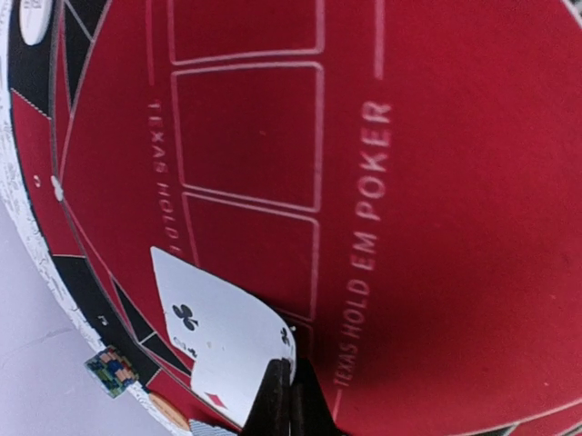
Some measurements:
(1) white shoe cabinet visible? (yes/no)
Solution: No
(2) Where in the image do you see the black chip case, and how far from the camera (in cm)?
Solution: Not in this picture
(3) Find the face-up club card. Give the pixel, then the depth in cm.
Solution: (223, 326), 10.7 centimetres
